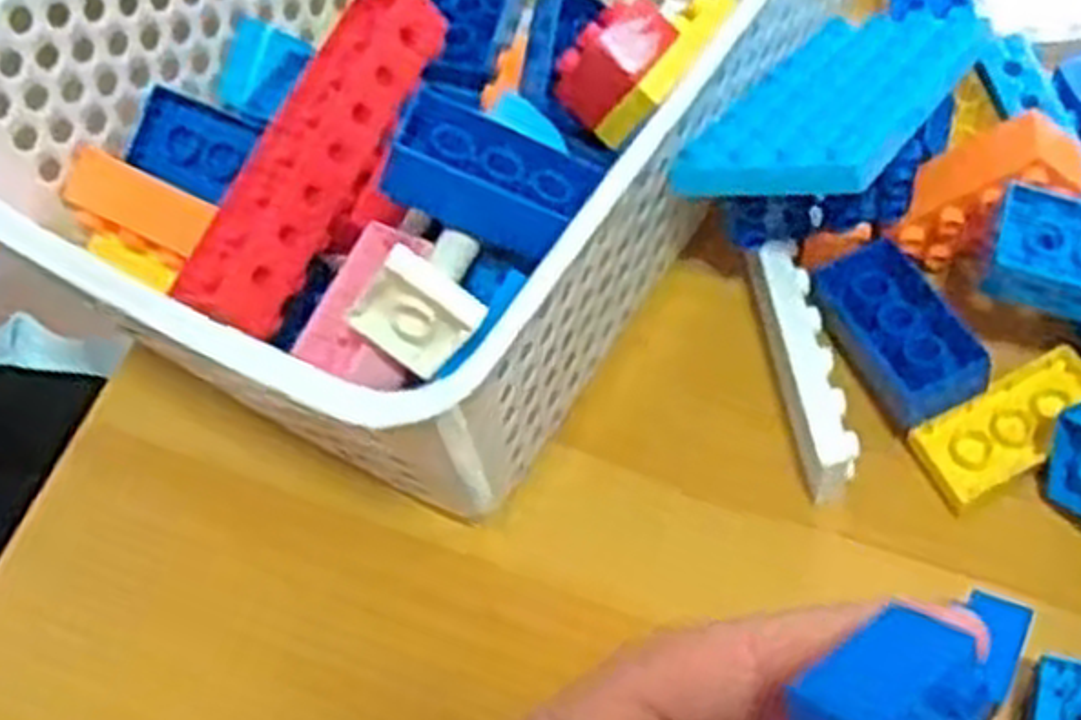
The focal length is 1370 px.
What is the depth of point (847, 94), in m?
0.447
